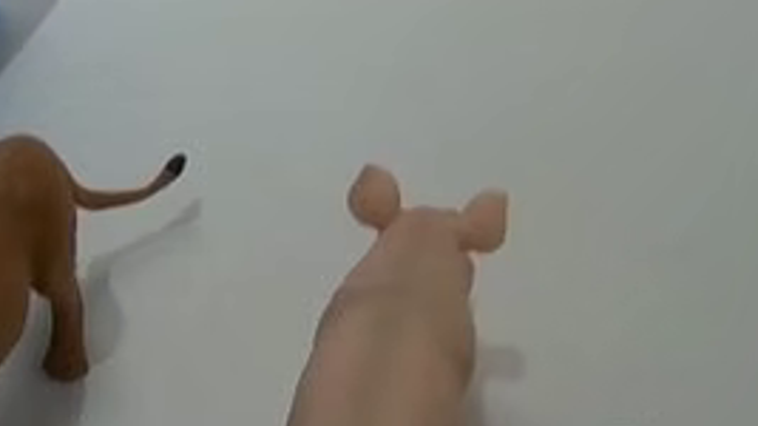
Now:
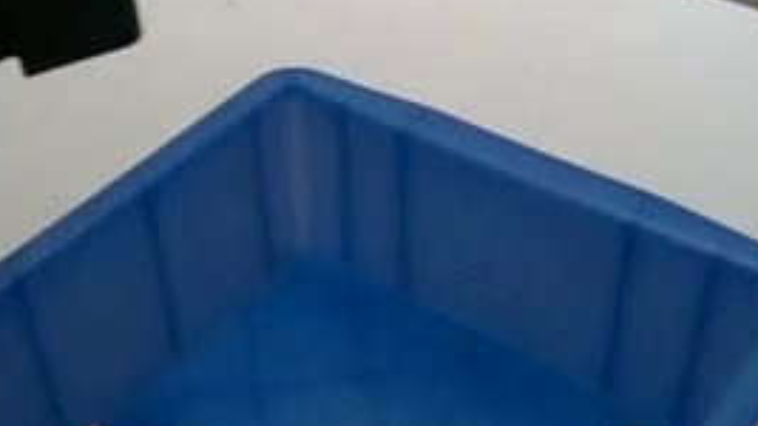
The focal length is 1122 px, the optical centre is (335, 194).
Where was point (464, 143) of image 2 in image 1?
out of view
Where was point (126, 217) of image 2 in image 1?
out of view
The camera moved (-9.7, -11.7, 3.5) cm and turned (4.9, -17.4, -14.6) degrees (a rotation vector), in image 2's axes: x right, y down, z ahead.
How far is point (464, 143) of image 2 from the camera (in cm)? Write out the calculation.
In image 1: out of view, so can't triangulate
Depth ≈ 32.2 cm
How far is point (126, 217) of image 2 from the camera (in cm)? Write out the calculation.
In image 1: out of view, so can't triangulate
Depth ≈ 30.9 cm
